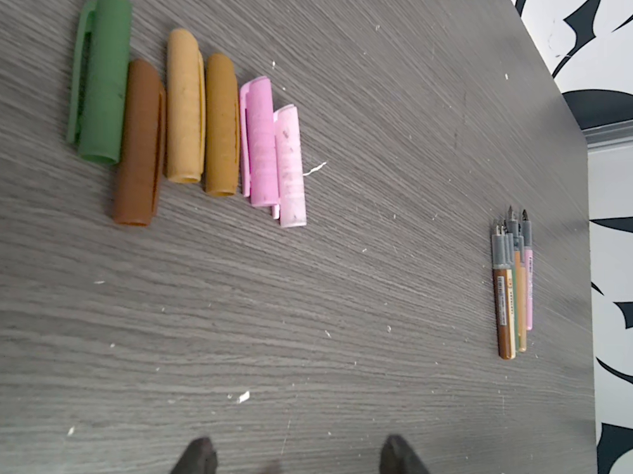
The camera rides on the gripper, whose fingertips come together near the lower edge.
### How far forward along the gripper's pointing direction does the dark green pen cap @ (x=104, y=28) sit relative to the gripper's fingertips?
Close to 10.5cm.

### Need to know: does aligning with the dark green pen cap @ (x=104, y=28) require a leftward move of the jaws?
yes

